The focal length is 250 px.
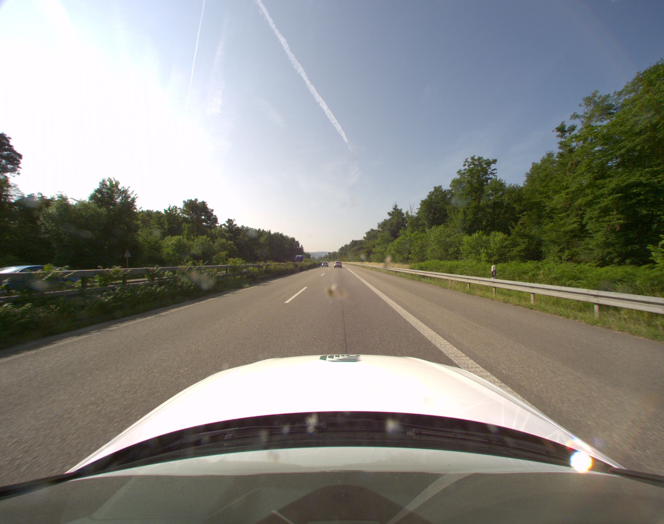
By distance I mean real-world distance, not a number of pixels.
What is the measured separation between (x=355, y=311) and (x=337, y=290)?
5376 millimetres

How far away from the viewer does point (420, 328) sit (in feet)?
18.6

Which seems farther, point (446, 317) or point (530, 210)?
point (530, 210)

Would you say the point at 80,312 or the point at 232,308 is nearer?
the point at 80,312

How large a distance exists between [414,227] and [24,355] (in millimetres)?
63876

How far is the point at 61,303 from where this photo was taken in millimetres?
6157

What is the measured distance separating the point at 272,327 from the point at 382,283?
12.0m

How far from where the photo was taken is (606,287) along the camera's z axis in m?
7.09

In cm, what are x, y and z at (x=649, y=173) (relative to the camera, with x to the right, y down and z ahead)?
(2247, -620, 1783)

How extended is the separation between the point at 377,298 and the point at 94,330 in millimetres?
8544

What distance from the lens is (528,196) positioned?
3869 centimetres

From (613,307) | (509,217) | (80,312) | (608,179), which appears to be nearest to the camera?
(80,312)

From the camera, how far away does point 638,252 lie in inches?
680

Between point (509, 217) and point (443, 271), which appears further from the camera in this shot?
point (509, 217)

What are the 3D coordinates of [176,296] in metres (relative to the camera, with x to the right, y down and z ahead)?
(-6.50, 1.42, 10.06)

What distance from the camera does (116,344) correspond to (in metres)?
4.81

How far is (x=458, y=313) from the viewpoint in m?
7.18

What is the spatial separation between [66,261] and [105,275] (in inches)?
1266

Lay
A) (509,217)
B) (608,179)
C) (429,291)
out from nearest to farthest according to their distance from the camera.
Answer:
1. (429,291)
2. (608,179)
3. (509,217)

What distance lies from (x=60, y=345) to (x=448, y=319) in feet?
27.4

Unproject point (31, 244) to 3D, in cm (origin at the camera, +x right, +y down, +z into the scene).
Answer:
(-3600, -183, 2928)

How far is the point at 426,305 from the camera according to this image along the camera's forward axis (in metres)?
8.36

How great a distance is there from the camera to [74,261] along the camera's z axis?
103ft
